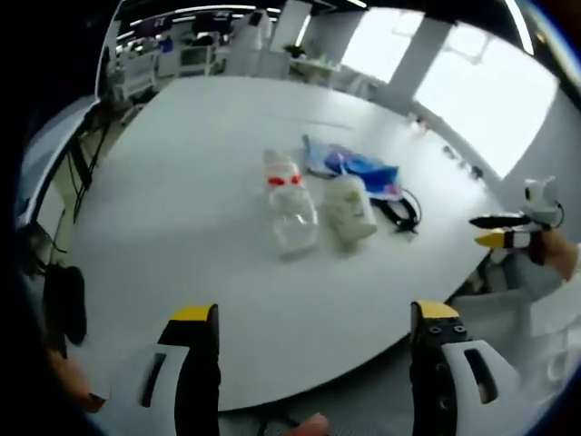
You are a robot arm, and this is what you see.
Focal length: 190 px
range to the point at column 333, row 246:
0.275 meters.
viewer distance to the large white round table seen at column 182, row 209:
0.231 meters.
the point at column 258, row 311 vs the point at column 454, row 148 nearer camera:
The point at column 258, row 311.
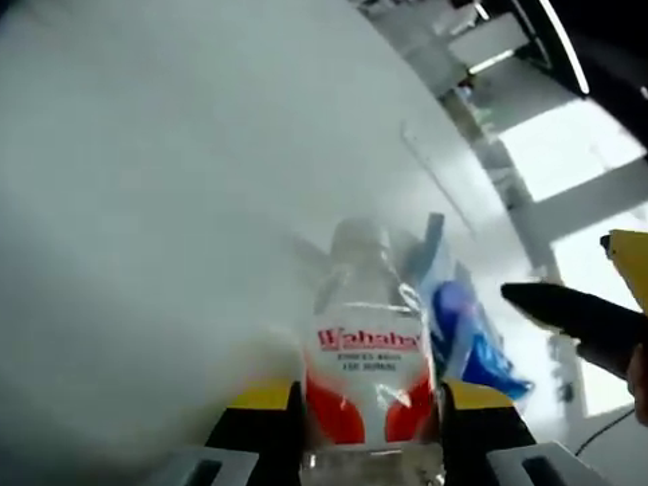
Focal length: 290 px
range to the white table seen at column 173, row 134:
0.130 meters.
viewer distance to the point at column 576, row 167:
2.251 meters.
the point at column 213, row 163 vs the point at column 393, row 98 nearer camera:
The point at column 213, row 163.
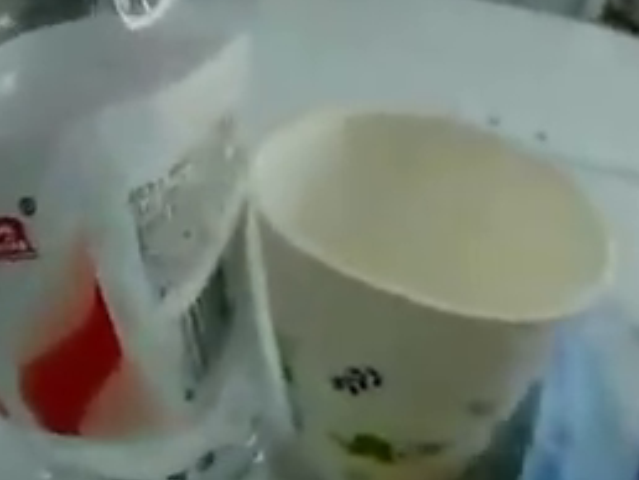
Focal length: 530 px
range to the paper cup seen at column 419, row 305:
0.073 meters.
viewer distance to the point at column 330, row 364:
0.089 meters.
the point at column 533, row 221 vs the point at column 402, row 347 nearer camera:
The point at column 402, row 347.
